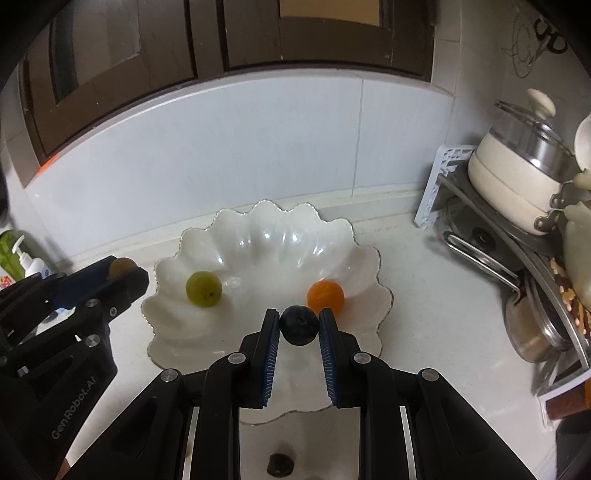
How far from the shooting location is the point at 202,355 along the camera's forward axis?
0.767 ft

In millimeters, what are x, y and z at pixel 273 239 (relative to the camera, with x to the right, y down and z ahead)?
(-37, -21, 333)

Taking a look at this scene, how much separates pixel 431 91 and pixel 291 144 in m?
0.25

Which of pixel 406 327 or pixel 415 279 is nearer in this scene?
pixel 406 327

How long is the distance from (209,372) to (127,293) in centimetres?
7.3

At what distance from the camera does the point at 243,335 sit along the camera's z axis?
0.26 m

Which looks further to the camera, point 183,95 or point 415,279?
point 415,279

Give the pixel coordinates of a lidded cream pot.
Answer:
(517, 174)

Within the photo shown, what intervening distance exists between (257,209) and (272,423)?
282mm

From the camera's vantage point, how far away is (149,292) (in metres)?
0.31

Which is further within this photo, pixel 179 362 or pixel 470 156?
pixel 470 156

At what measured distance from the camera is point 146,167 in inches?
9.63

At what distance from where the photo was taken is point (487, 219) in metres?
0.22

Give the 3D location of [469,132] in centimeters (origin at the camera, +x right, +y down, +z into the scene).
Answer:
(33.5, -23.7, 30.4)

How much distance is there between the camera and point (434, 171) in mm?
285

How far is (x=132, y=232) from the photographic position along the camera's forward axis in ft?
1.01

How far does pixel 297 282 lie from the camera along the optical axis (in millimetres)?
310

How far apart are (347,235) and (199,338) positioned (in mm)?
231
